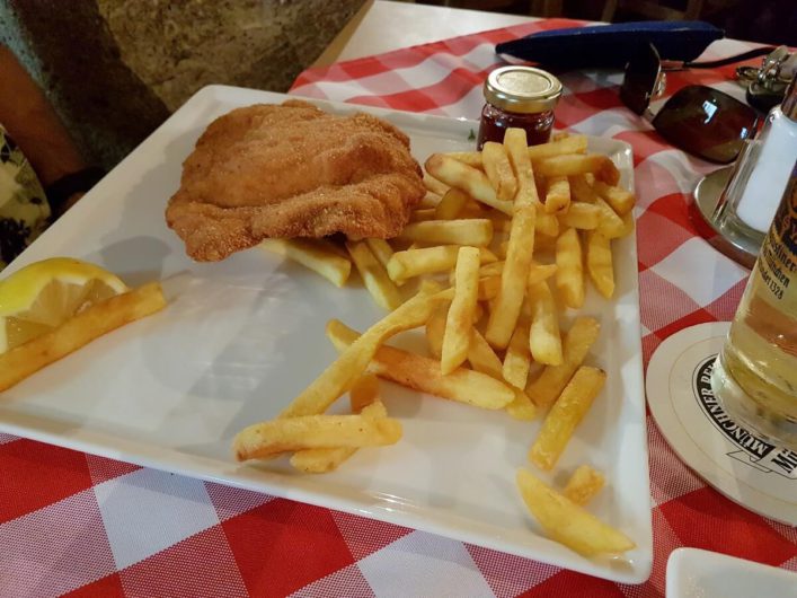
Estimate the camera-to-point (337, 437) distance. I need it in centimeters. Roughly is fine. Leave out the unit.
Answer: 38
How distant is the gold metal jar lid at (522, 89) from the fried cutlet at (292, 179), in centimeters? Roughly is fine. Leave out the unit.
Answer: 15
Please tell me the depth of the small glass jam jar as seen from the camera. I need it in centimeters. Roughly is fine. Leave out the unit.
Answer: 52
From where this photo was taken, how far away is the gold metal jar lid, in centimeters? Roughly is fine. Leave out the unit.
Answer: 53
